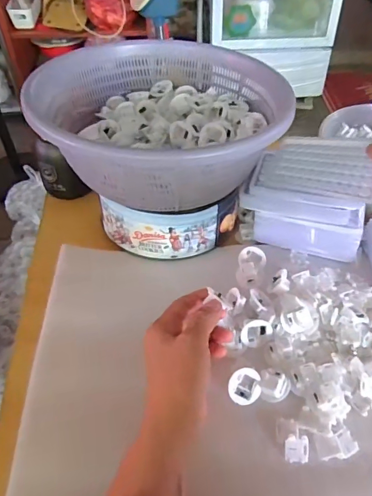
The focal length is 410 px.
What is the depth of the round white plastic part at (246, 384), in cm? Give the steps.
Edge pixels: (245, 367), (245, 406)
True size ~ 3.6 cm
Apparent size = 406 - 367 = 39 px
Depth = focal length * true size / apparent size = 410 * 3.6 / 39 = 37.8 cm
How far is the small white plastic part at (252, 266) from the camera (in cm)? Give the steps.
Edge pixels: (250, 246), (250, 286)
True size ~ 4.8 cm
Apparent size = 286 - 246 = 40 px
Depth = focal length * true size / apparent size = 410 * 4.8 / 40 = 49.2 cm
